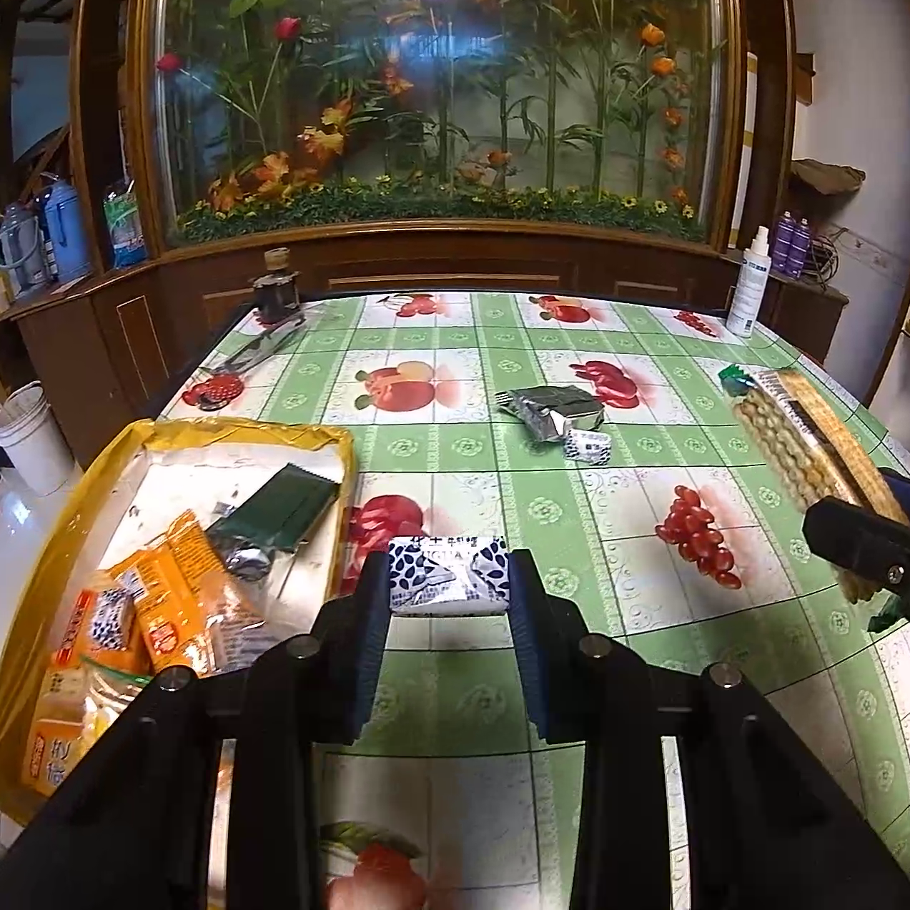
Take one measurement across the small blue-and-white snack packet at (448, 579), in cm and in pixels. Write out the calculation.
Actual size ≈ 2.1 cm
Edge pixels: (448, 537), (448, 616)
Apparent size = 616 − 537 = 79 px
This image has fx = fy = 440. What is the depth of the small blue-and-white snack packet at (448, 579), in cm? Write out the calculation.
Distance from the camera = focal length × actual size ÷ apparent size = 440 × 2.1 ÷ 79 = 11.7 cm
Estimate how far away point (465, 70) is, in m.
0.875
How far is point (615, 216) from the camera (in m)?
1.143
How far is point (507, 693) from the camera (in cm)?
19.2
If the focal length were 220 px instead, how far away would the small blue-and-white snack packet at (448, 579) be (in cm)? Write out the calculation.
Distance from the camera = focal length × actual size ÷ apparent size = 220 × 2.1 ÷ 79 = 5.8 cm
